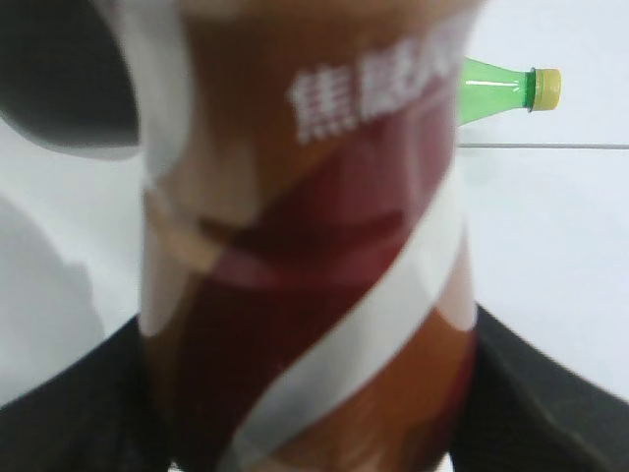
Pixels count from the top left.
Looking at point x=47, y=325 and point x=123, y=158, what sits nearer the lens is point x=47, y=325.
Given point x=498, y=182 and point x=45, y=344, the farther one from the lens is point x=498, y=182.
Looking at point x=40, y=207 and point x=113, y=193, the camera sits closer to point x=40, y=207.
